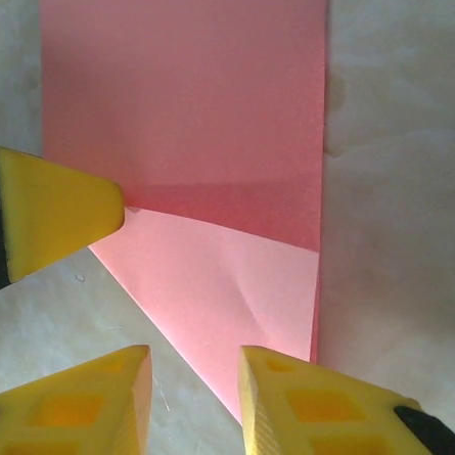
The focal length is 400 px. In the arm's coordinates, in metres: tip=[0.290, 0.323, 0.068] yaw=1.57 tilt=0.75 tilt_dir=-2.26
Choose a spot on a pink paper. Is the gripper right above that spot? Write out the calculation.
Pink paper: at (228, 288)
Spot straight below the gripper: (290, 314)
Gap right in the image ≈ -0.025 m
Gap up in the image ≈ 0.006 m
Image right, in the arm's axes = (cos(yaw), sin(yaw)) = (cos(1.57), sin(1.57)) = (0.001, 1.000)
Image up, in the arm's axes = (-sin(yaw), cos(yaw)) = (-1.000, 0.001)
Move = gap right × image right + gap up × image up = -0.025 × (0.001, 1.000) + 0.006 × (-1.000, 0.001) = (-0.006, -0.025) m
Target = tip + move = (0.290, 0.323) + (-0.006, -0.025) = (0.284, 0.298) m
Length of the move = √((-0.006)² + (-0.025)²) = 0.026 m
Lined up (within 0.02 m)? 0.026 ≥ 0.02, so no
